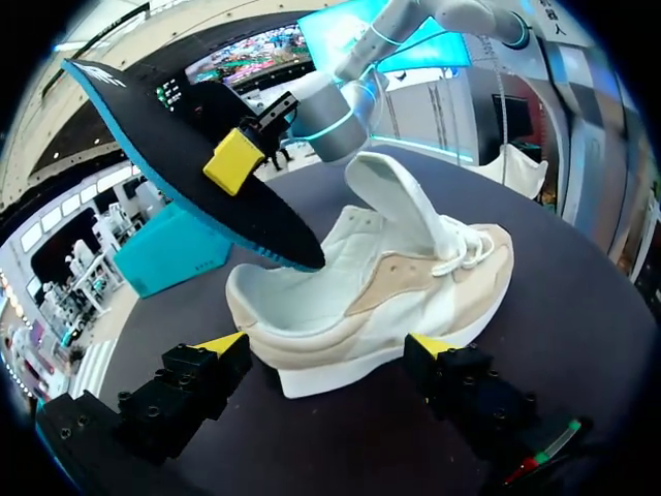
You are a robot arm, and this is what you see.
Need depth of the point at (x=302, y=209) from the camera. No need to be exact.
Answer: 0.53 m
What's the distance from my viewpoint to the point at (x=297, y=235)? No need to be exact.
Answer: 0.13 m
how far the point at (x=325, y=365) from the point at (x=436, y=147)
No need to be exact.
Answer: 4.27 m
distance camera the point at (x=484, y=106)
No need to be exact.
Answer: 1.15 m
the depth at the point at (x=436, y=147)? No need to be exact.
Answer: 3.33 m
